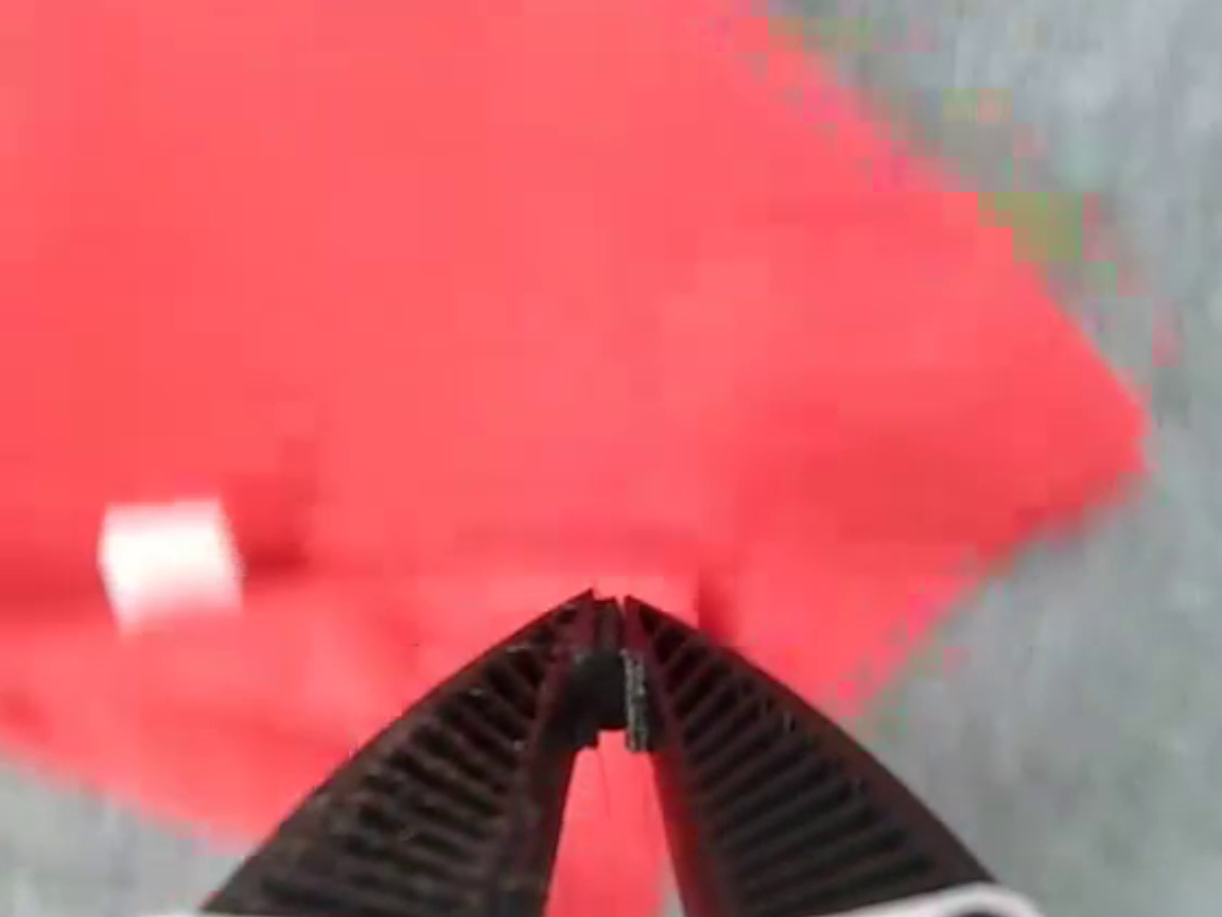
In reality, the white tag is 23 millimeters wide.
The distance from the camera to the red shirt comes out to 161 millimeters.
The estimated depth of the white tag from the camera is 170 millimeters.
